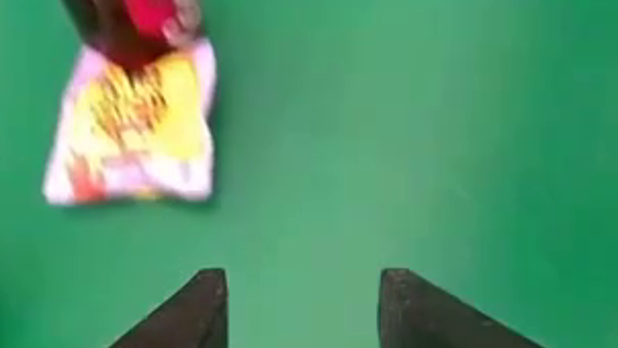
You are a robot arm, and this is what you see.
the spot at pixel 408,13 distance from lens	35.4 centimetres.
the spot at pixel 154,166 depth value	29.3 centimetres.
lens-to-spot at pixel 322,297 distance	27.7 centimetres.
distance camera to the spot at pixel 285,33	35.1 centimetres.
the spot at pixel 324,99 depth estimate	32.8 centimetres.
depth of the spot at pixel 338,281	28.0 centimetres.
